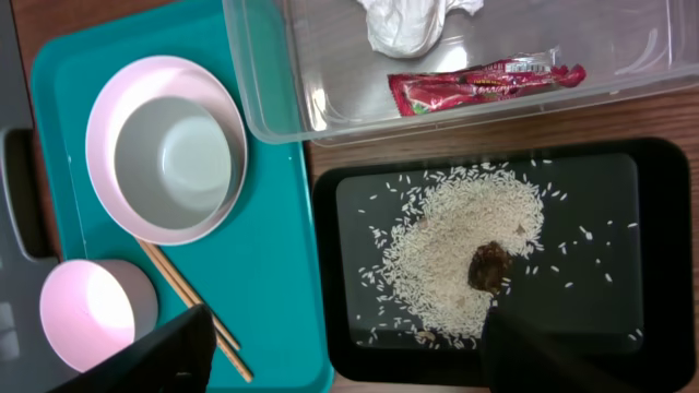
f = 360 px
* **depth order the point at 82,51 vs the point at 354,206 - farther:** point at 82,51
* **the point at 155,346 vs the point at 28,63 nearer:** point at 155,346
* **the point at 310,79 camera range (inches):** 13
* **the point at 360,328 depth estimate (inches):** 13
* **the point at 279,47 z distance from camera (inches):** 12
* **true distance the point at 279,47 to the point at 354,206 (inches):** 6
